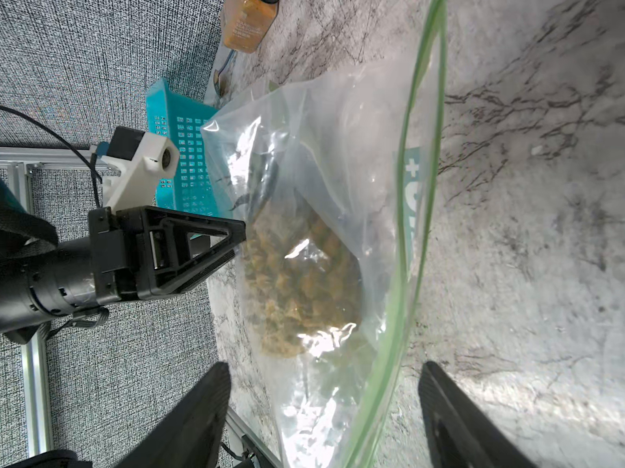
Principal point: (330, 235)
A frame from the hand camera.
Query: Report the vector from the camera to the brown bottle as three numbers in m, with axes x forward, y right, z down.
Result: (0.304, -0.087, -0.228)
